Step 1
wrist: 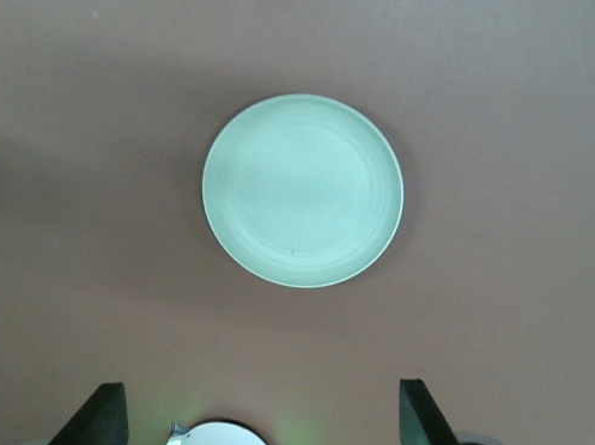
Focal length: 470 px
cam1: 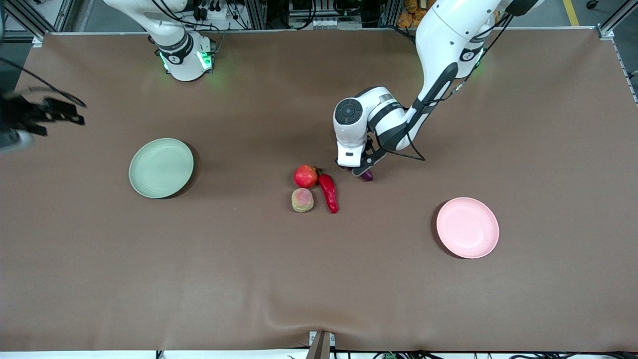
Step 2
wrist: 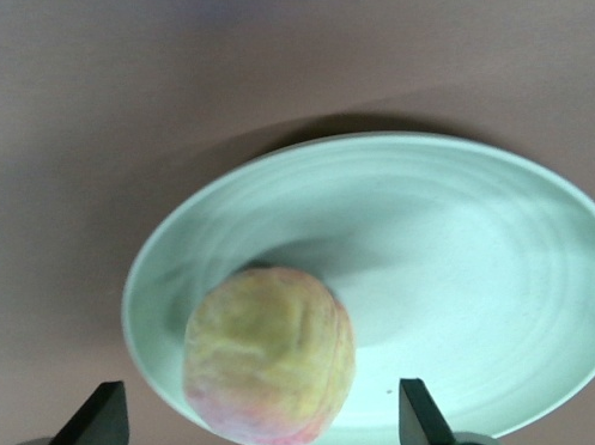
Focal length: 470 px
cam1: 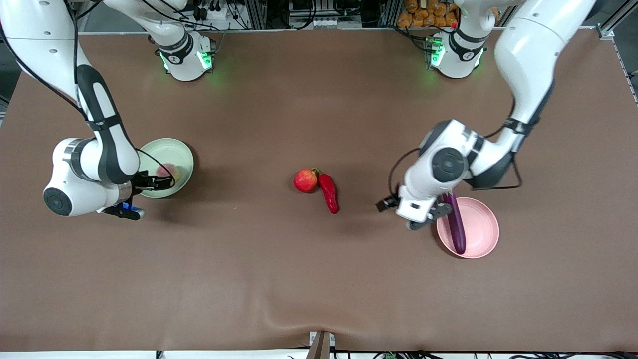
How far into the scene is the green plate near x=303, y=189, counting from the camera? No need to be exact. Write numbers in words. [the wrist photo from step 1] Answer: Fifty-three centimetres.
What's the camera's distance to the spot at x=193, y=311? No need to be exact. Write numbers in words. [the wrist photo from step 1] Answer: Sixty-two centimetres.
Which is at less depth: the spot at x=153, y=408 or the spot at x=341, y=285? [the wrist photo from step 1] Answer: The spot at x=341, y=285.
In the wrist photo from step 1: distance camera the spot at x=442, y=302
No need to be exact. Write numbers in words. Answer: Fifty-seven centimetres.
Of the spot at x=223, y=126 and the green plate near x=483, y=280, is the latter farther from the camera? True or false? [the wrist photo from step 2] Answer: True.
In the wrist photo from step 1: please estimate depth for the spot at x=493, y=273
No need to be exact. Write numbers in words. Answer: Fifty-five centimetres.
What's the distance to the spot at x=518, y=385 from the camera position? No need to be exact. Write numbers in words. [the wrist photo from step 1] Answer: Sixty centimetres.
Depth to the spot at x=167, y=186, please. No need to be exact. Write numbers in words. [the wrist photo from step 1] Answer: Fifty-six centimetres.
